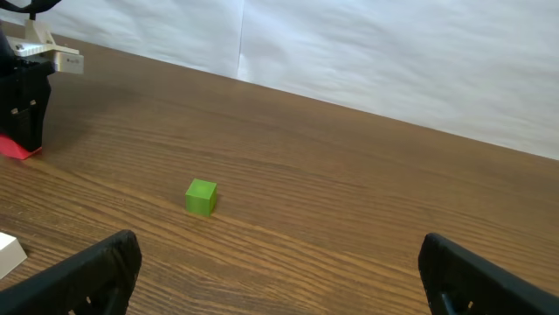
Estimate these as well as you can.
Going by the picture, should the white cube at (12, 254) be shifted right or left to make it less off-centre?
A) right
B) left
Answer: A
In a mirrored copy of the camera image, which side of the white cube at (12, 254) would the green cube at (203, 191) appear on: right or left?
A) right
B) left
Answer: B
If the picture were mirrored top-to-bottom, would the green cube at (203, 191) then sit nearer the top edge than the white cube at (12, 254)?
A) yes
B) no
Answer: B
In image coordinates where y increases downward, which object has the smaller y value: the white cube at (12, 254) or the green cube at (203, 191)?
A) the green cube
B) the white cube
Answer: A
